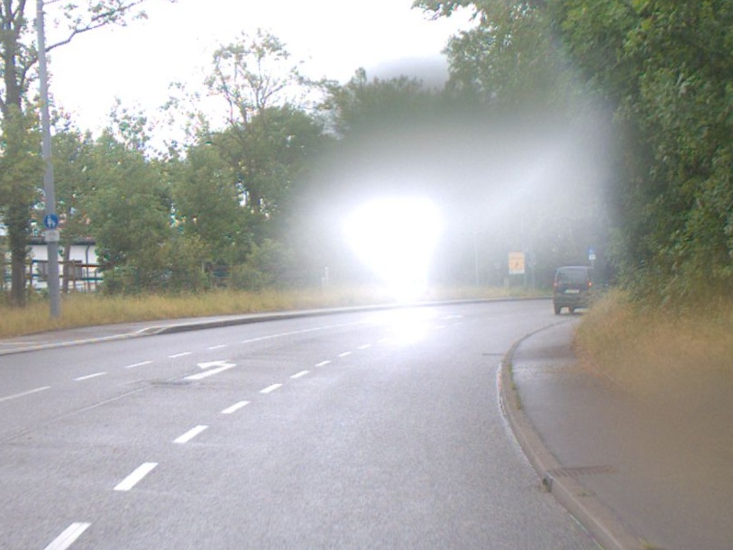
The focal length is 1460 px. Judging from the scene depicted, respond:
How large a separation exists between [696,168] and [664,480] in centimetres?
857

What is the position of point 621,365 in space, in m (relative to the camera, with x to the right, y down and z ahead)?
(3.33, 1.13, 19.24)

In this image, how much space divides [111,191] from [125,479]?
155 ft

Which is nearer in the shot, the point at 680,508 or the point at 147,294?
the point at 680,508

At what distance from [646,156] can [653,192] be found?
1.61ft

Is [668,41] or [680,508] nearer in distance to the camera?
[680,508]

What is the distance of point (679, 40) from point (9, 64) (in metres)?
30.9

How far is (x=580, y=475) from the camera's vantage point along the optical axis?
35.6 ft

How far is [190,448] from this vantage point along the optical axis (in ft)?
42.0

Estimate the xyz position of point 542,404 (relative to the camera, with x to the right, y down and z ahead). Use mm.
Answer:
(1955, 1376, 16385)

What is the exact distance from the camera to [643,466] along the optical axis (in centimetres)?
1086

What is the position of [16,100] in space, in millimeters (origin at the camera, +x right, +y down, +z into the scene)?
(-10637, -5048, 43738)

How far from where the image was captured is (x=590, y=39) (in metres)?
17.2

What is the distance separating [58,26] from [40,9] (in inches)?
210

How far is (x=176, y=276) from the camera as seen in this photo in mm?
61240

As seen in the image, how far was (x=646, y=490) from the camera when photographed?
972 centimetres

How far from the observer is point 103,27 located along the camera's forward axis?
45.7 meters

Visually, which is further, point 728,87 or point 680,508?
point 728,87

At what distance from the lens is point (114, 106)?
58009mm

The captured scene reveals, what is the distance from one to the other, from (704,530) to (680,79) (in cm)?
810

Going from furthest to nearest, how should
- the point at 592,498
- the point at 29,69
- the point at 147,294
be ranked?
the point at 147,294 → the point at 29,69 → the point at 592,498

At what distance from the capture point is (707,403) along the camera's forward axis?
1303cm

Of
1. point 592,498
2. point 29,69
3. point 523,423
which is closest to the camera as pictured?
point 592,498
